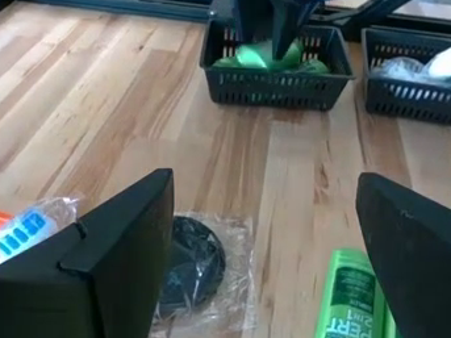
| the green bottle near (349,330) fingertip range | 18.9 centimeters |
